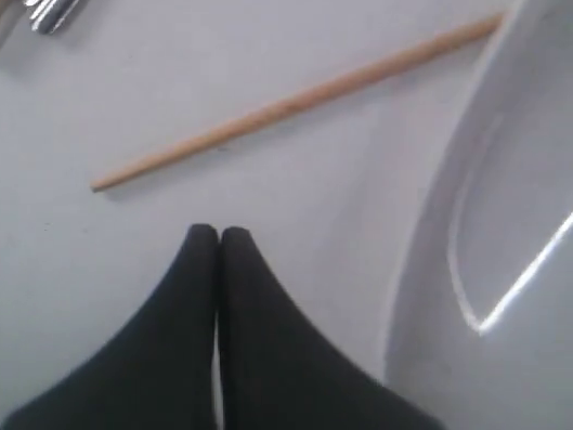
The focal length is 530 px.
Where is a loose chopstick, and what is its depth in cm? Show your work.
Location: (297, 105)
Opposite edges: (92, 189), (503, 20)
Apparent size = sqrt((503 - 92)^2 + (189 - 20)^2) = 444 px
Actual size ≈ 19.1 cm
Depth = focal length * actual size / apparent size = 530 * 19.1 / 444 = 22.8 cm
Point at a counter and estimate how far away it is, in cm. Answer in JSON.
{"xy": [11, 279], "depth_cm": 23.2}
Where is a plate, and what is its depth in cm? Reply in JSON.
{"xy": [519, 236], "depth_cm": 24.6}
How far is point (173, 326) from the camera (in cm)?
8.5
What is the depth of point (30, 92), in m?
0.223
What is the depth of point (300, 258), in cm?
23.9
